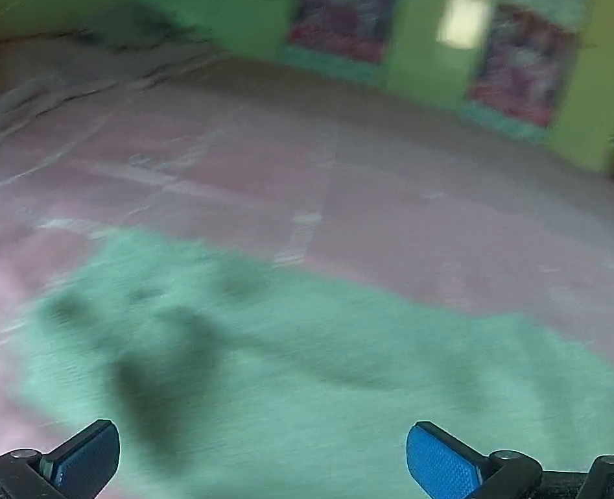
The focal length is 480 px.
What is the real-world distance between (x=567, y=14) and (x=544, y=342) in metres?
1.778

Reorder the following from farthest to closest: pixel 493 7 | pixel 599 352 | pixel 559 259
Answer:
pixel 493 7
pixel 559 259
pixel 599 352

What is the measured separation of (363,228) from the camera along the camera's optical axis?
1.617 ft

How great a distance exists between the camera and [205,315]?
10.11 inches

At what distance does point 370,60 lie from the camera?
1710 millimetres

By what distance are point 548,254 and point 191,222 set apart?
0.425m

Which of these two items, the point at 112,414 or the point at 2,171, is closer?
the point at 112,414

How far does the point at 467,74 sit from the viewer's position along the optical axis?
67.04 inches

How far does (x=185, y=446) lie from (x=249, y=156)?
17.33 inches

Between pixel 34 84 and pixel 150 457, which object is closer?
pixel 150 457

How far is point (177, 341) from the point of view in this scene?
0.237 meters

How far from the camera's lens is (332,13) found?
1.635 metres

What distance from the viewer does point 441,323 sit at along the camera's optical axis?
0.338 meters

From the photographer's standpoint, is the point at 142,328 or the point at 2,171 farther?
the point at 2,171

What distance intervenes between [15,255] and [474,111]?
1777 mm

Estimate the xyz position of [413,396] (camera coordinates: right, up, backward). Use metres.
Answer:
(0.062, -0.082, -0.264)

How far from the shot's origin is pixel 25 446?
186 mm

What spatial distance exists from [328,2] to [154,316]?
1.673 metres

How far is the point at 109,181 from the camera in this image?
0.462m

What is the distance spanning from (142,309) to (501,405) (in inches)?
8.79

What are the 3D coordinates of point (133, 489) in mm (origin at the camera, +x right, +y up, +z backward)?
(-73, -102, -179)

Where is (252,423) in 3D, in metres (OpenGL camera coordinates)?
(-0.026, -0.083, -0.221)

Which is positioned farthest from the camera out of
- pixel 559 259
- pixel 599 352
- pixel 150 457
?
pixel 559 259
